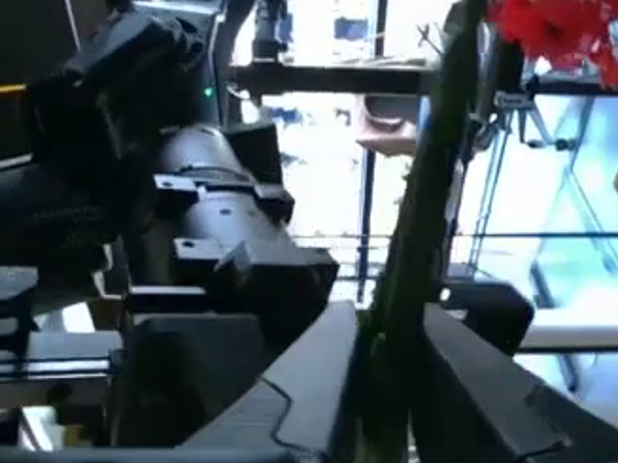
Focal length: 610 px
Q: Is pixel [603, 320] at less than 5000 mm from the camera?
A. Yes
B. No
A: A.
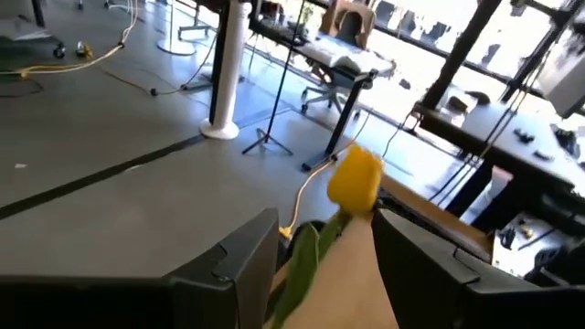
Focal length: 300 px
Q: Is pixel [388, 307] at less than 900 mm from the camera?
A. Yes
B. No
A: A.
